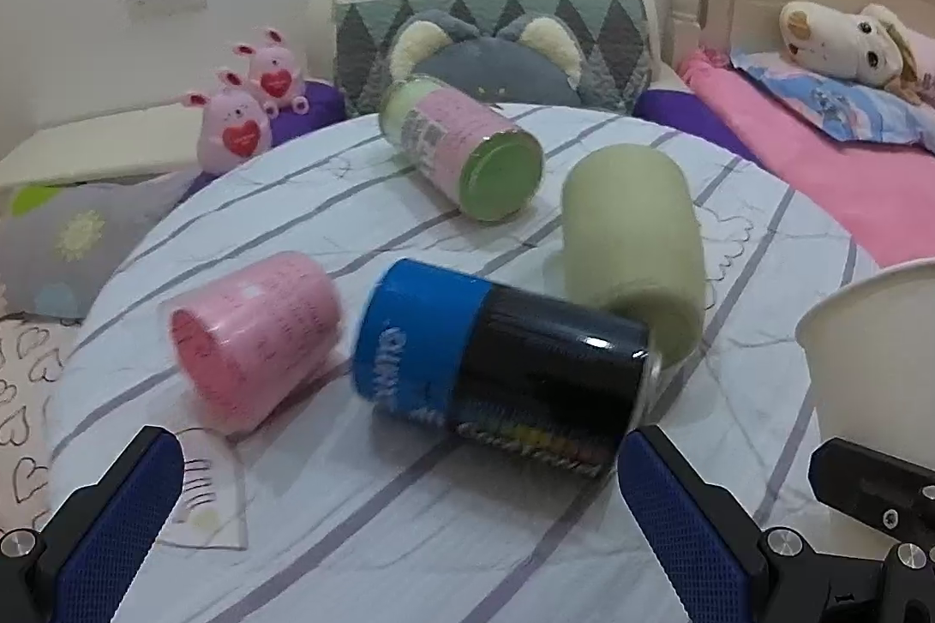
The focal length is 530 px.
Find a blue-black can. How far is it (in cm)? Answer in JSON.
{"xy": [554, 381], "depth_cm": 16.9}
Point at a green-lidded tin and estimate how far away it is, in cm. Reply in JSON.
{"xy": [473, 153], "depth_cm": 30.2}
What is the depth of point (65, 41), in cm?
122.8
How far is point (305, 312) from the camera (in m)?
0.218
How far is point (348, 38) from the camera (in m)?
0.991
